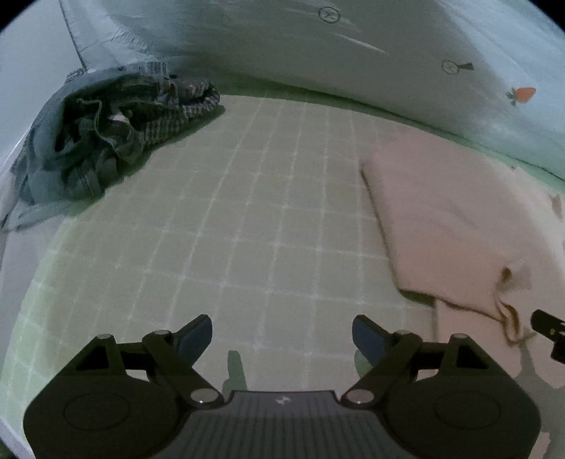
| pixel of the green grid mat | [247, 212] |
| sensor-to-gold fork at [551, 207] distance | gold fork not visible |
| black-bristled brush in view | no |
